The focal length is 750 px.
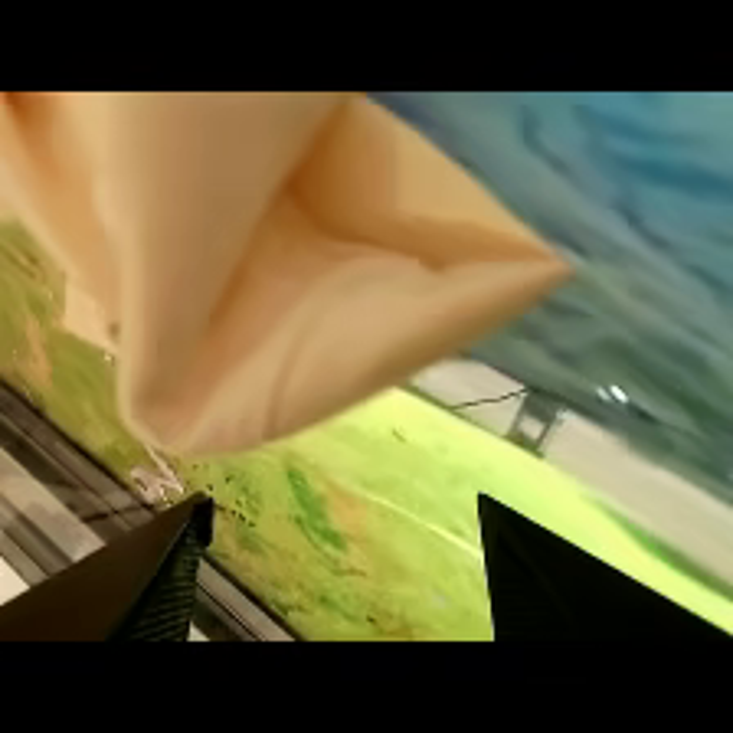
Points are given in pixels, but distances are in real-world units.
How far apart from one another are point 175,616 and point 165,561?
17 millimetres

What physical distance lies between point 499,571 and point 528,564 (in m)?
0.017

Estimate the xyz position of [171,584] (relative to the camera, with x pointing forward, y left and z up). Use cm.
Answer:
(13.8, 2.7, -3.2)

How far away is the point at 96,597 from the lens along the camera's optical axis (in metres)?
0.113

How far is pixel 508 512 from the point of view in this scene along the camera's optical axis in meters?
0.154

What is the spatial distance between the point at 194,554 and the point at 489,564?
0.060m

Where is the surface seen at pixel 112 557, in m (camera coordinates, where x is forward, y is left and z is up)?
(0.127, 0.035, -0.025)

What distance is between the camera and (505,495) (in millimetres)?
277

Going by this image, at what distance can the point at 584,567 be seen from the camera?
0.127 metres

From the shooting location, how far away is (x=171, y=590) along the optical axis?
13.9 centimetres

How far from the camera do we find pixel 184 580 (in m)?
0.147

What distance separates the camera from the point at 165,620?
5.40 inches

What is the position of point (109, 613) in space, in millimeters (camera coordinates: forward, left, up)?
(110, 31, -30)

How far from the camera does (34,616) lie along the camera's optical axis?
10.6 centimetres

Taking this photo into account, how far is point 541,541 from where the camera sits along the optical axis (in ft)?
0.454
